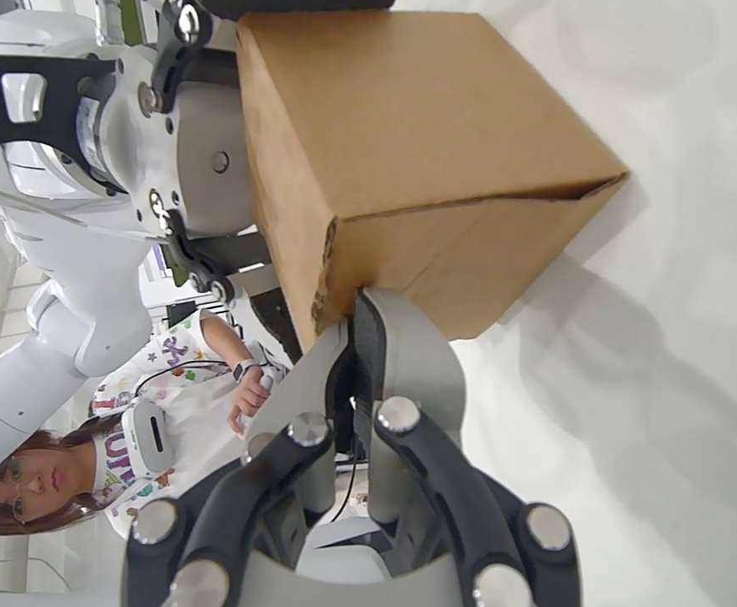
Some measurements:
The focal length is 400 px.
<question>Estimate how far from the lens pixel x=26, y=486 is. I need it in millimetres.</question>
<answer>696 mm.</answer>
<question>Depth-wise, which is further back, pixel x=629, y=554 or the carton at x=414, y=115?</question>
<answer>Pixel x=629, y=554.</answer>
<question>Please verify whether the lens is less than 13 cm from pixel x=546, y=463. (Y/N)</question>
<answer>N.</answer>
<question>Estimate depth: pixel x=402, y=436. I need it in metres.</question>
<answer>0.079 m.</answer>
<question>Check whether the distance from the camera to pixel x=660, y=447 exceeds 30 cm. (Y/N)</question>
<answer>N.</answer>
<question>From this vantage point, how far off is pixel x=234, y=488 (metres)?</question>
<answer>0.071 m.</answer>
